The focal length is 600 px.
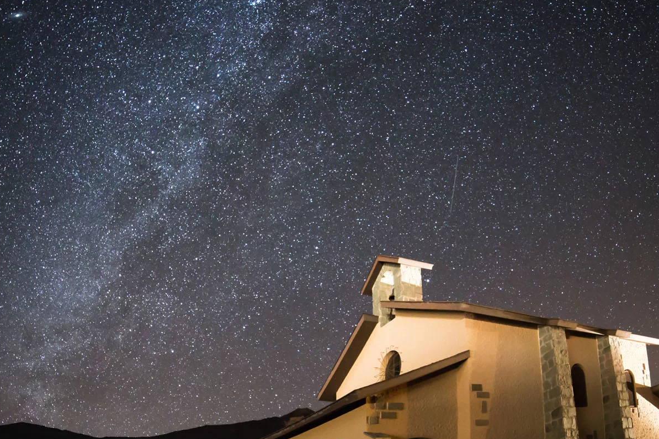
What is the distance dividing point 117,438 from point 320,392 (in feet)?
165

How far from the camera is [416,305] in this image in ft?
60.7

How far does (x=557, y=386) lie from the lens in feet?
52.6

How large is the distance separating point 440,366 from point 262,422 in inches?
2437

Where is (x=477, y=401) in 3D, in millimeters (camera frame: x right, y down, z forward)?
(3872, 4773, 15775)

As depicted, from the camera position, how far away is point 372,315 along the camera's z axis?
21311 millimetres

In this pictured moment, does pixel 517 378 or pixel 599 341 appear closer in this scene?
pixel 517 378

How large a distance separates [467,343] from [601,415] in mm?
5846

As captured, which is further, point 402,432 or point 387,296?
point 387,296

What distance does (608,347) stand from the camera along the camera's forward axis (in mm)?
19306

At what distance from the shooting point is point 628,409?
18506mm

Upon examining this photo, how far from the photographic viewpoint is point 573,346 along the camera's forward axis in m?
19.3

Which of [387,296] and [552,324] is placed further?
[387,296]

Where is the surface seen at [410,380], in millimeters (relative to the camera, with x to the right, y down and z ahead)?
(2173, 4331, 16067)

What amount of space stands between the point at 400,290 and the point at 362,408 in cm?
555

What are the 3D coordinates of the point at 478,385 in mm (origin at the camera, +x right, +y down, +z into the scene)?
(3933, 4391, 15916)

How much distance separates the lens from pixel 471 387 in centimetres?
1577

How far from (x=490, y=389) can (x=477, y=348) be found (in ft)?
3.62

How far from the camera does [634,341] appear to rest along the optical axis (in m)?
21.6

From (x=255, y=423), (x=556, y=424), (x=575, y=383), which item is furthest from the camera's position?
(x=255, y=423)

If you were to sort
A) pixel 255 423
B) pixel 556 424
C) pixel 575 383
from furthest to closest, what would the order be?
pixel 255 423 > pixel 575 383 > pixel 556 424

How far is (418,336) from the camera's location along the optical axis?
18.6 metres

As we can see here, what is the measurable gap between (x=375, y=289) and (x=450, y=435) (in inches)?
289
